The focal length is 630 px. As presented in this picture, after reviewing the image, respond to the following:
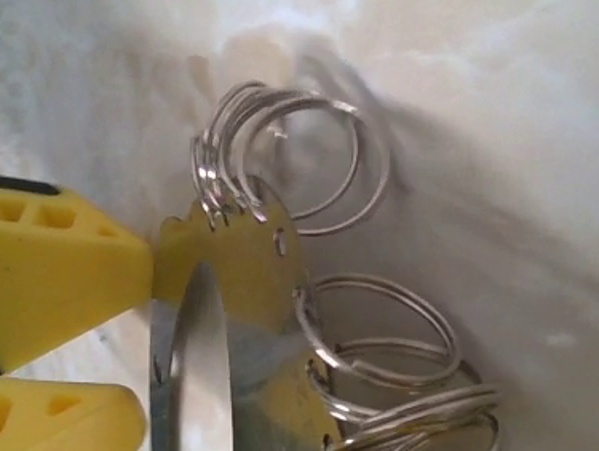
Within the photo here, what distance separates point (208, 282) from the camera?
0.140 metres

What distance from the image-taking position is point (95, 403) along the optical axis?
0.121 metres

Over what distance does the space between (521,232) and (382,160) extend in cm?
2.7

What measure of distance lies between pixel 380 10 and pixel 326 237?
0.039 meters

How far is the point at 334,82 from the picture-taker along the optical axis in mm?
107

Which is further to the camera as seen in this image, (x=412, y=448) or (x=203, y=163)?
(x=203, y=163)

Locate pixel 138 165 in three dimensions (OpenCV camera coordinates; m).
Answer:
(-0.044, -0.016, 0.179)

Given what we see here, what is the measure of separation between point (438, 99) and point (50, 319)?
131 millimetres

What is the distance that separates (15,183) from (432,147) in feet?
0.429

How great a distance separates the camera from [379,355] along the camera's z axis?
4.07 inches

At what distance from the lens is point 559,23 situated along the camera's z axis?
2.89 inches

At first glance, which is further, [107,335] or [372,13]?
[107,335]

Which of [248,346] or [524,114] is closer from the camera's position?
[524,114]

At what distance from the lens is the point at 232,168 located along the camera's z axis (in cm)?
12.2

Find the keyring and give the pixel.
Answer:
[251,306]

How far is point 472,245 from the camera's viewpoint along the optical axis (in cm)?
8.7

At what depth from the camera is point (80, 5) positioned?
0.198 m

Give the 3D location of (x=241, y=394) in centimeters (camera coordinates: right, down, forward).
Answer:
(-1.1, 3.2, 11.8)
